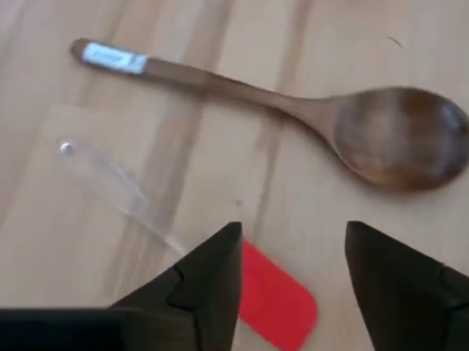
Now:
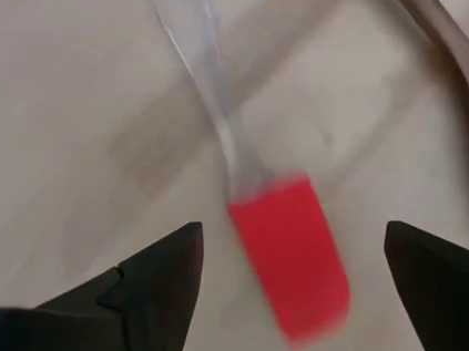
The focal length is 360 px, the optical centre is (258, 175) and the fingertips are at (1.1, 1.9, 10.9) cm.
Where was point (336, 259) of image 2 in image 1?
[296, 283]
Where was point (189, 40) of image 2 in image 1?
[119, 196]
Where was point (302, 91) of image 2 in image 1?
[206, 184]
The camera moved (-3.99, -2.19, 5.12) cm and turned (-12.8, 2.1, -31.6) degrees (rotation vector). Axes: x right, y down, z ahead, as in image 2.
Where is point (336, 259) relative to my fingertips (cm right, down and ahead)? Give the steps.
Match in image 1: (296, 283)
Lens distortion: small
With the camera's turn undone = (296, 283) rotated by (12.8, -2.1, 31.6) degrees = (244, 203)
Shift in x = 244 − 336 = -92 px
Pixels from centre = 244 − 258 = -14 px
Depth = (focal length × move right − pixels from centre × move ahead) ÷ shift = (360 × (-3.99) − (-14) × 5.12) ÷ (-92) = (-1436.4 − (-71.68)) ÷ (-92) = -1364.72 ÷ (-92) = 14.8 cm
Right of the camera = (x − centre x) × depth ÷ focal length = (336 − 258) × 14.8 ÷ 360 = 3.2 cm
Down from the camera = (y − centre y) × depth ÷ focal length = (259 − 175) × 14.8 ÷ 360 = 3.5 cm
Offset = (right, down, depth) − fingertips = (3.2, 3.5, 14.8) − (1.1, 1.9, 10.9) = (2.1, 1.6, 3.9) cm
Between the fingers? no
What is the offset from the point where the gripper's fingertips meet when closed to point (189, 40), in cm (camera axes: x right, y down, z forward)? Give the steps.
Match in image 1: (119, 196)
Lens distortion: small
With the camera's turn undone = (119, 196) rotated by (12.8, -2.1, 31.6) degrees = (131, 34)
Shift in x = 131 − 189 = -58 px
Pixels from centre = 131 − 258 = -127 px
Depth = (focal length × move right − pixels from centre × move ahead) ÷ shift = (360 × (-3.99) − (-127) × 5.12) ÷ (-58) = (-1436.4 − (-650.24)) ÷ (-58) = -786.16 ÷ (-58) = 13.6 cm
Right of the camera = (x − centre x) × depth ÷ focal length = (189 − 258) × 13.6 ÷ 360 = -2.6 cm
Down from the camera = (y − centre y) × depth ÷ focal length = (40 − 175) × 13.6 ÷ 360 = -5.1 cm
Offset = (right, down, depth) − fingertips = (-2.6, -5.1, 13.6) − (1.1, 1.9, 10.9) = (-3.7, -7.0, 2.7) cm
Between the fingers? no
